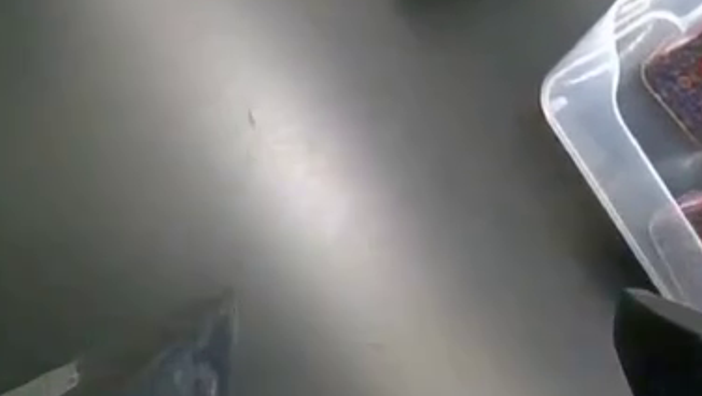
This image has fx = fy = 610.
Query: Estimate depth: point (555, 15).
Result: about 35.8 cm
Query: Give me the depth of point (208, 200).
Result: about 29.5 cm
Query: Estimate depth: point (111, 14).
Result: about 30.2 cm
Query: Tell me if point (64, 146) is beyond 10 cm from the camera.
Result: yes
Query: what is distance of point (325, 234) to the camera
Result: about 30.4 cm
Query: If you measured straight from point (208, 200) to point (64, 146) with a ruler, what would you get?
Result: about 7.0 cm
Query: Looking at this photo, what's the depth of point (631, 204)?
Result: about 31.6 cm
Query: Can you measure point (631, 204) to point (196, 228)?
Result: about 22.5 cm
